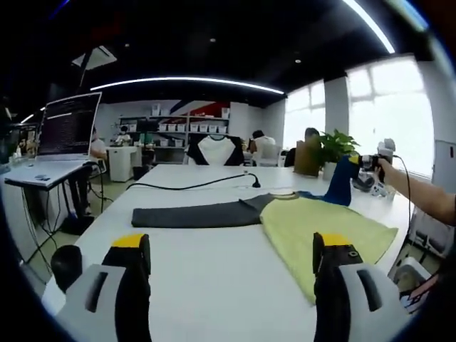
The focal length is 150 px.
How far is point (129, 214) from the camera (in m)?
0.303
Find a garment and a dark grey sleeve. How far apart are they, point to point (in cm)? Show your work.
Garment: pixel (206, 149), depth ≈ 122.9 cm
Dark grey sleeve: pixel (241, 213), depth ≈ 38.5 cm
Offset across the image ≈ 36.3 cm
Depth offset = 122.9 - 38.5 = 84.4 cm
Distance = √(offset across the image² + depth offset²) = √(36.3² + 84.4²) = 91.9 cm
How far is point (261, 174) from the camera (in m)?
0.962
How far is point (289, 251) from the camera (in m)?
0.231
